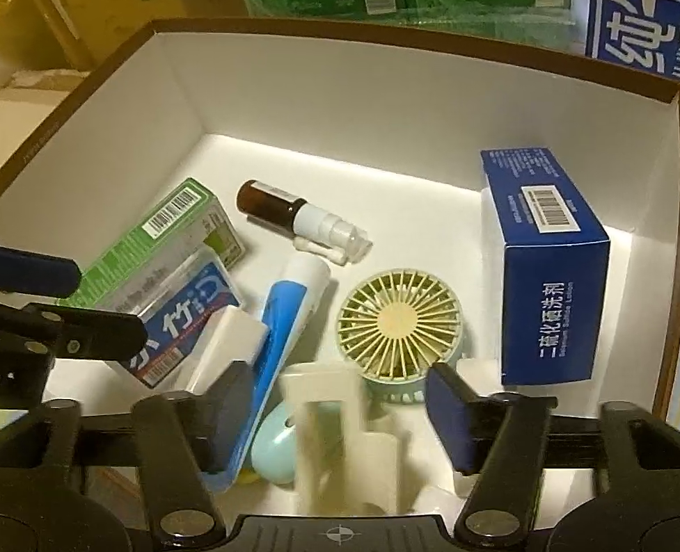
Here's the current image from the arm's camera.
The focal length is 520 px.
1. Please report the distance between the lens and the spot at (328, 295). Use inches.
12.3in
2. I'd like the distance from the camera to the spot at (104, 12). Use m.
0.993m
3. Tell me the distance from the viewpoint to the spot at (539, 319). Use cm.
18.3cm
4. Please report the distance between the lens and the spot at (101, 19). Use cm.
101.9cm
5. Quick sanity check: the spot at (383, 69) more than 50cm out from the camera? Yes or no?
No
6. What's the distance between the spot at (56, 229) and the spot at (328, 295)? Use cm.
18.8cm
